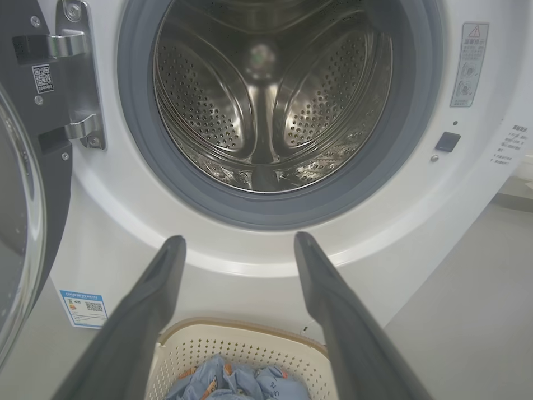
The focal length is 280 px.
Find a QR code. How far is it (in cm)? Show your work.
Position in the image: (43, 78)
Opposite edges: (40, 65), (46, 92)
Apparent size = √((46 - 40)² + (92 - 65)²) = 28 px
Real size ≈ 2.0 cm
Distance = focal length · real size / apparent size = 280 · 2.0 / 28 = 20.0 cm
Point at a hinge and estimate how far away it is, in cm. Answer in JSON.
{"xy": [79, 75], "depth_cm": 25.1}
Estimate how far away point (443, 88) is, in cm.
27.4
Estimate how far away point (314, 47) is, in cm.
52.6
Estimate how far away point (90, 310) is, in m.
0.470
